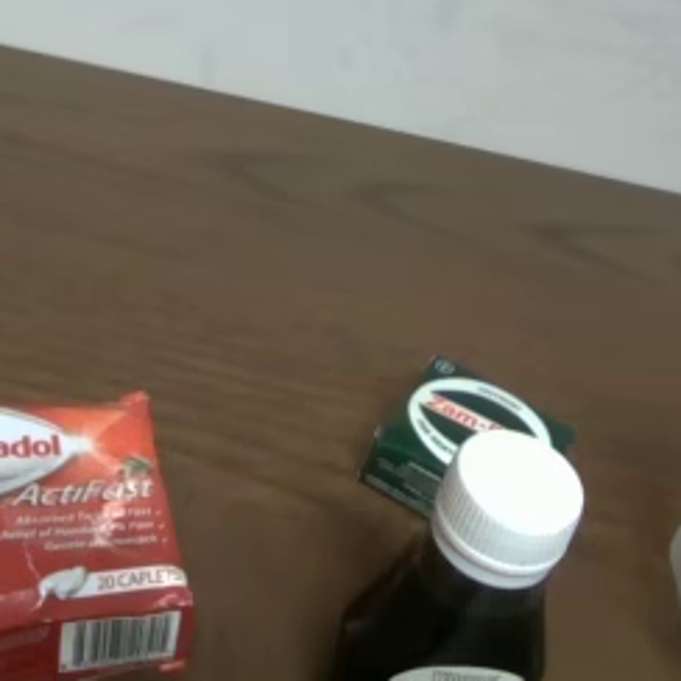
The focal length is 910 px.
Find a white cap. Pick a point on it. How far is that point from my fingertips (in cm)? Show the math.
Where the fingertips would meet: pixel (331, 577), depth ≈ 9.5 cm
White cap: pixel (509, 492), depth ≈ 19.5 cm
Ahead = object depth - fingertip depth = 19.5 - 9.5 = 10.0 cm
Right of the fingertips ≈ 3.7 cm
Down from the fingertips ≈ 1.7 cm
Straight-line distance = sqrt(ahead^2 + right^2 + down^2) = sqrt(10.0^2 + 3.7^2 + 1.7^2) = 10.8 cm
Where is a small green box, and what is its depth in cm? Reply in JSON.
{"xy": [459, 406], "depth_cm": 34.9}
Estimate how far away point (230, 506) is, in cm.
31.7
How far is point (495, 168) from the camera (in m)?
0.61
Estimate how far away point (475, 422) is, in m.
0.34
